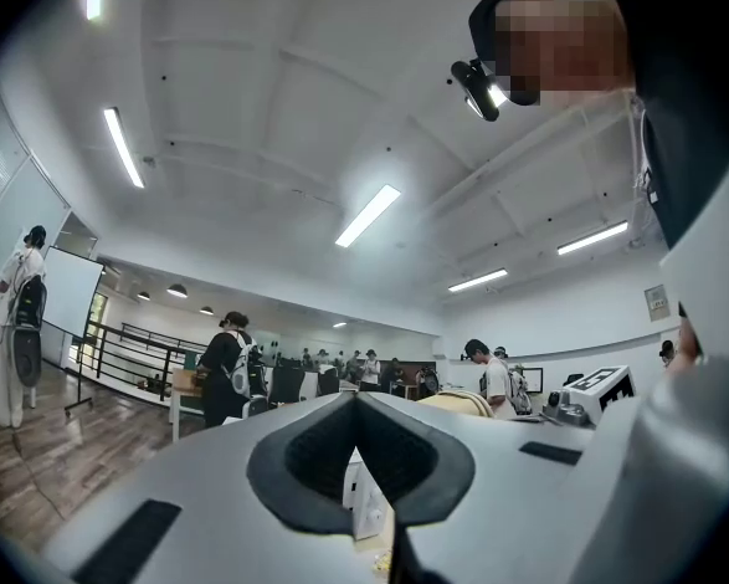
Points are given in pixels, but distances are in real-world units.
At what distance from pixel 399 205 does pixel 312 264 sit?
2.06 meters

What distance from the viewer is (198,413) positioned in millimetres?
2078

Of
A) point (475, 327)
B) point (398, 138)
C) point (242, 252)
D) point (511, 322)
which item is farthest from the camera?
point (475, 327)

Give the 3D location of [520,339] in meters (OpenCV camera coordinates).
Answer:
(3.723, 1.087, 3.671)

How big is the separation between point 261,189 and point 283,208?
1.684 ft

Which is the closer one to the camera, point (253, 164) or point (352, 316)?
point (253, 164)

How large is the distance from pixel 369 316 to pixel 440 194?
2.79m

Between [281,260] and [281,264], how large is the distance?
78 mm

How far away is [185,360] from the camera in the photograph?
77.89 inches

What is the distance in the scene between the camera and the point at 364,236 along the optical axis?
3.70 meters

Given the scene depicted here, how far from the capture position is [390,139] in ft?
6.65

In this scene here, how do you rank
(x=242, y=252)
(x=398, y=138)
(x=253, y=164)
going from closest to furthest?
1. (x=398, y=138)
2. (x=253, y=164)
3. (x=242, y=252)

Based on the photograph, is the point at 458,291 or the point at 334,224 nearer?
the point at 334,224

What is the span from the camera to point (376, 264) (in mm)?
4472

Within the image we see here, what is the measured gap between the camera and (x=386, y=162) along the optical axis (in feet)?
7.60

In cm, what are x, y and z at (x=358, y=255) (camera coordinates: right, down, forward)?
(-13.9, -84.1, 425.5)

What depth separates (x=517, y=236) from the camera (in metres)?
2.99

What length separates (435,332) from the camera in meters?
5.23

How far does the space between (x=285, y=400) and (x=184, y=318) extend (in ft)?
19.96

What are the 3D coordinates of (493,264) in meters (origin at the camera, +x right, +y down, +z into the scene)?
(2.919, -0.653, 3.802)

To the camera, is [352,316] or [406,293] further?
[406,293]

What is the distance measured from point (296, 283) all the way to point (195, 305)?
5.31 meters

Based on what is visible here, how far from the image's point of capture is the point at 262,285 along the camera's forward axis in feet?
10.29
